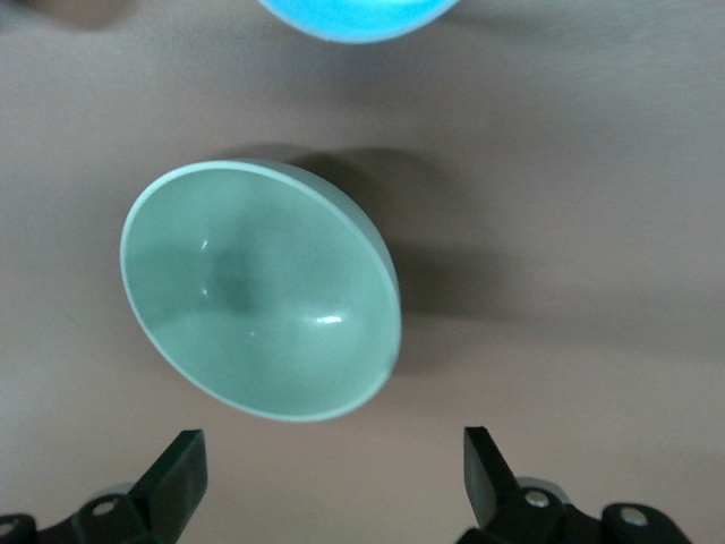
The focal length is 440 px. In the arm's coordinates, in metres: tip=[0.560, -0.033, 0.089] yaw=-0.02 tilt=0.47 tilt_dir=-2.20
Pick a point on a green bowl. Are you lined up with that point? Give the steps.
Green bowl: pixel (261, 282)
Spot straight below the gripper: (378, 332)
Gap right in the picture: about -0.076 m
Gap up in the picture: about 0.005 m
Picture right, in the arm's axes = (cos(yaw), sin(yaw)) = (cos(-0.02), sin(-0.02)) = (1.000, -0.020)
Picture up, in the arm's axes = (-sin(yaw), cos(yaw)) = (0.020, 1.000)
Move = gap right * picture right + gap up * picture up = -0.076 * (1.000, -0.020) + 0.005 * (0.020, 1.000) = (-0.076, 0.007) m
Goal = tip + move = (0.560, -0.033) + (-0.076, 0.007) = (0.484, -0.026) m
Length of the move = sqrt((-0.076)^2 + 0.007^2) = 0.076 m
Lined up (within 0.02 m)? 0.076 >= 0.02, so no
